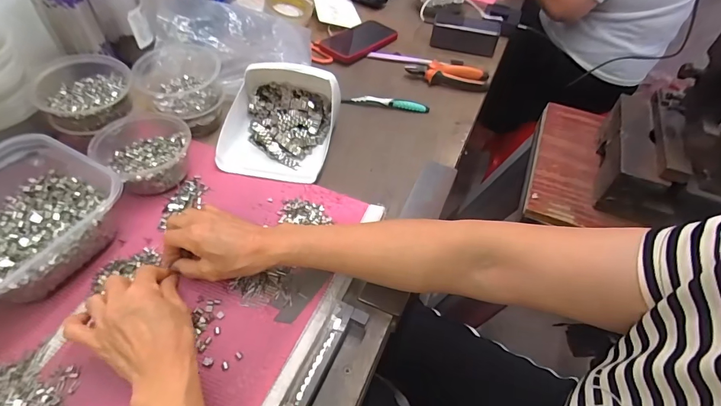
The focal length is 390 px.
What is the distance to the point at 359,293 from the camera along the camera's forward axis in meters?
0.446

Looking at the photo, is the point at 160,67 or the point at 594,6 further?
the point at 594,6

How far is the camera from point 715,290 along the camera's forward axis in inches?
9.42

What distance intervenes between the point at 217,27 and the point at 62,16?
204 mm

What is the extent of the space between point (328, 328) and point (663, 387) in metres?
0.266

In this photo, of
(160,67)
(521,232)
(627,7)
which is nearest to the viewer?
(521,232)

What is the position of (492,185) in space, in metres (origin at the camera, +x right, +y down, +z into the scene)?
(0.309, -0.041, 0.915)

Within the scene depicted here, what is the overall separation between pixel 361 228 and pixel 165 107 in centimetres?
36.0

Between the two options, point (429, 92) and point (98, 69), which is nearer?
point (98, 69)

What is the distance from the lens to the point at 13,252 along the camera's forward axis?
426mm

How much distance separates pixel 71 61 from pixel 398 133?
468 mm

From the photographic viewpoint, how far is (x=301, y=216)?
488 millimetres

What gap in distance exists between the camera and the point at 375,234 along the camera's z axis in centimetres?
39.5

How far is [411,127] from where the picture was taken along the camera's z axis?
65.2cm

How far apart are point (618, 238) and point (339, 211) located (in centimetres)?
30.5

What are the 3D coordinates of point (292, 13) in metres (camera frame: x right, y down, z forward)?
(-0.143, -0.399, 0.826)

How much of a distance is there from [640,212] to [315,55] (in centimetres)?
60.4

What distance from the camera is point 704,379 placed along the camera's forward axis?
0.757 feet

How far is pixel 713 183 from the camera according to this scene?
1.696 feet

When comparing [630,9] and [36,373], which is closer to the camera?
[36,373]

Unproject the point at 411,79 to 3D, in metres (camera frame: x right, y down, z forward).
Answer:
(0.093, -0.226, 0.718)

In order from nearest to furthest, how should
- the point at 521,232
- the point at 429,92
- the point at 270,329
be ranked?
the point at 521,232
the point at 270,329
the point at 429,92

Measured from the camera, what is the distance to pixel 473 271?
37.7 centimetres
